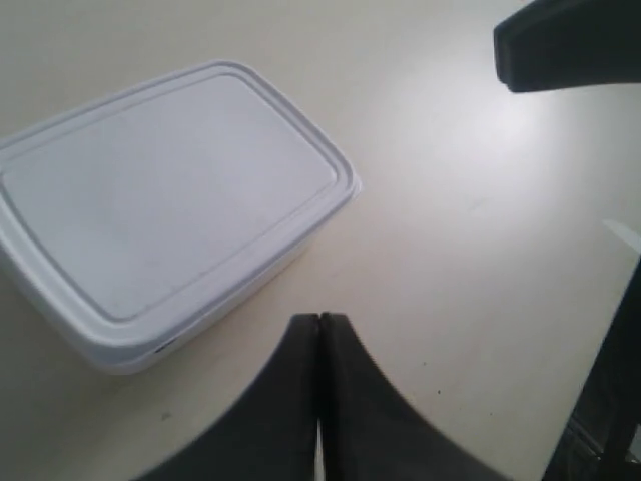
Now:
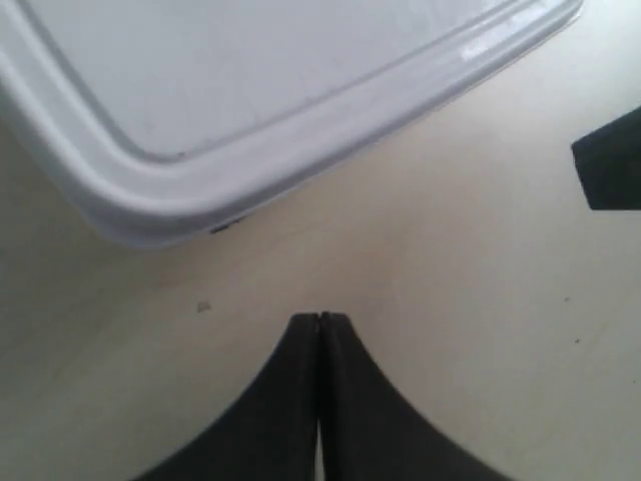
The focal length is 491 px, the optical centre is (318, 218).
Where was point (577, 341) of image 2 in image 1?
[439, 391]
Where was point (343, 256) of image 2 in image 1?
[257, 364]
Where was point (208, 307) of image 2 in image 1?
[169, 415]
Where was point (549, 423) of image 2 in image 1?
hidden
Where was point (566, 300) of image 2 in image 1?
[424, 364]
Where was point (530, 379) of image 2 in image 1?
hidden
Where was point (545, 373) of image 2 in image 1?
hidden
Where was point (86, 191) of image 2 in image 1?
[89, 342]
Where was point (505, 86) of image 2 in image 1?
[350, 234]
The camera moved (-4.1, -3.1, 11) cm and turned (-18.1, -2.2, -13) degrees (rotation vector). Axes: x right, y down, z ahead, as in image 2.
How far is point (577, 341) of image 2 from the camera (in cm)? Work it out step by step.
Same point in image 1: (439, 391)
Lens distortion: small
With the camera's turn undone = (439, 391) rotated by (18.1, 2.2, 13) degrees = (428, 254)
Disparity in x = 428 − 577 = -149 px
Pixels from centre = 428 − 318 = 110 px
Depth = (focal length × move right − pixels from centre × move ahead) ÷ disparity = (491 × (-4.1) − 110 × 11) ÷ (-149) = (-2013.1 − 1210) ÷ (-149) = -3223.1 ÷ (-149) = 21.6 cm
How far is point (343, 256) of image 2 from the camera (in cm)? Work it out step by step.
Same point in image 1: (257, 364)
Lens distortion: small
With the camera's turn undone = (257, 364) rotated by (18.1, 2.2, 13) degrees = (265, 191)
Disparity in x = 265 − 343 = -78 px
Pixels from centre = 265 − 318 = -53 px
Depth = (focal length × move right − pixels from centre × move ahead) ÷ disparity = (491 × (-4.1) − (-53) × 11) ÷ (-78) = (-2013.1 − (-583)) ÷ (-78) = -1430.1 ÷ (-78) = 18.3 cm
